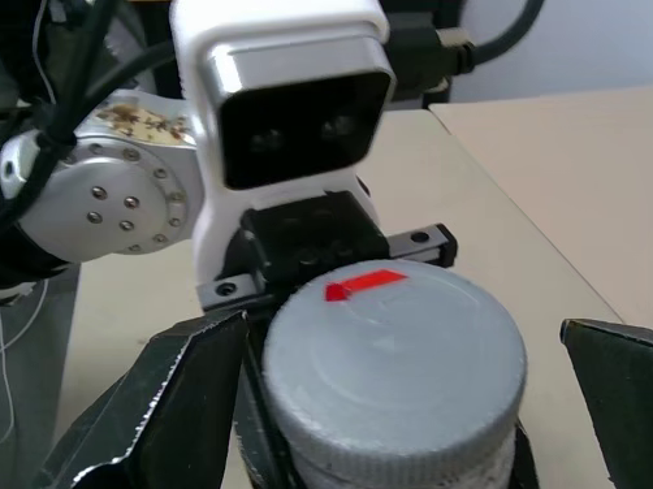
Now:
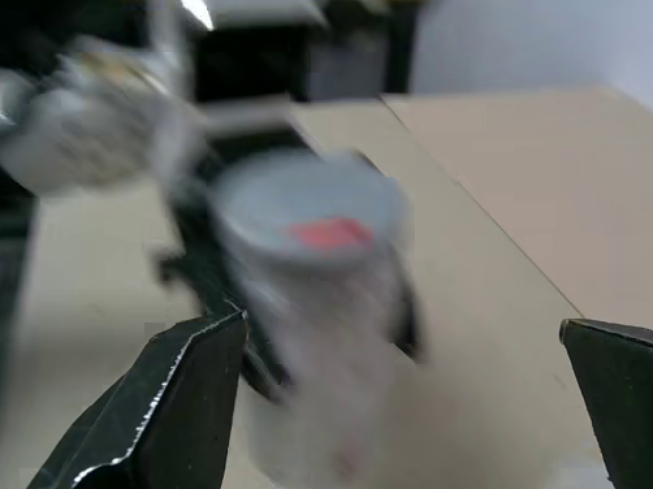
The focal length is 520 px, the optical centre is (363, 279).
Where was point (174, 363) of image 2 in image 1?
on the gripper
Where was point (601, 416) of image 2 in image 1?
on the gripper
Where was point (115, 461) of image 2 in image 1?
on the gripper
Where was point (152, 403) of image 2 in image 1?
on the gripper
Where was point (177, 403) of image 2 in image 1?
on the gripper
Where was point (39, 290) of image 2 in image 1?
[82, 323]
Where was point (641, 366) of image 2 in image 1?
on the gripper
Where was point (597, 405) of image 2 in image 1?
on the gripper
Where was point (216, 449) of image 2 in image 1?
on the gripper
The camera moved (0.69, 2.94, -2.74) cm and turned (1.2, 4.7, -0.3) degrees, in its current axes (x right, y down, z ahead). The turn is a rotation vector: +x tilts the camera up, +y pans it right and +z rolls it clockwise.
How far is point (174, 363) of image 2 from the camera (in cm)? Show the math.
In image 1: it moves with the camera, so can't triangulate
Depth by eye ≈ 7.1 cm
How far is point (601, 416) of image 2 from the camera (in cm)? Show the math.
In image 1: it moves with the camera, so can't triangulate
Depth by eye ≈ 8.9 cm
